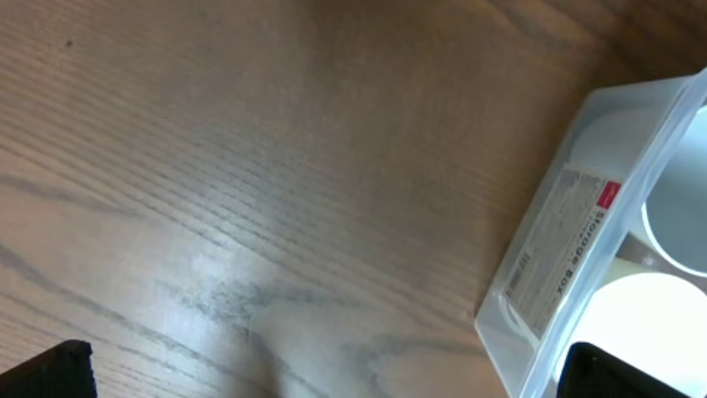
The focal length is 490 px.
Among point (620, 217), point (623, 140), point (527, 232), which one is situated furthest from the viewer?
point (527, 232)

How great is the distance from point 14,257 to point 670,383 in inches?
13.93

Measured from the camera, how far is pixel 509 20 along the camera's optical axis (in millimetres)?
274

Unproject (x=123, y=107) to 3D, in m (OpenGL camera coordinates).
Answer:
(-0.129, 0.052, -0.266)

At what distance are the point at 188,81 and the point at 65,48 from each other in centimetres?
6.9

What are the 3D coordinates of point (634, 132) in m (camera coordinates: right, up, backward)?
(0.123, 0.029, -0.221)

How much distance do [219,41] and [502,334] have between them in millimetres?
219

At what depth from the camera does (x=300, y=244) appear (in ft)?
0.959

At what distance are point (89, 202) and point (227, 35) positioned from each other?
12.6 cm

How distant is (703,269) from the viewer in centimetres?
21.9

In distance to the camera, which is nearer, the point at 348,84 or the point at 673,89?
the point at 673,89

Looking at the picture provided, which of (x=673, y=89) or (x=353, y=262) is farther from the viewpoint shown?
(x=353, y=262)

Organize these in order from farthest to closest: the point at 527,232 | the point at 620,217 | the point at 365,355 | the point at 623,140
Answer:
1. the point at 365,355
2. the point at 527,232
3. the point at 623,140
4. the point at 620,217

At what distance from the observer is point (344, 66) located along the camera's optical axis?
0.891ft

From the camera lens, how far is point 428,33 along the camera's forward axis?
27.2 centimetres

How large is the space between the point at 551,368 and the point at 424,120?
14.3 cm

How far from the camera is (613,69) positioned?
11.22 inches

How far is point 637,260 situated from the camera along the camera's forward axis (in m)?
0.234

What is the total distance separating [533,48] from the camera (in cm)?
27.8

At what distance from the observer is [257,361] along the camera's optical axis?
0.307 m

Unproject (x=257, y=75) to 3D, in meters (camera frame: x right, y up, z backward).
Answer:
(-0.054, 0.069, -0.268)

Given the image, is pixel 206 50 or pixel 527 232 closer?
pixel 206 50

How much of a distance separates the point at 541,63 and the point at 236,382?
26.6 cm
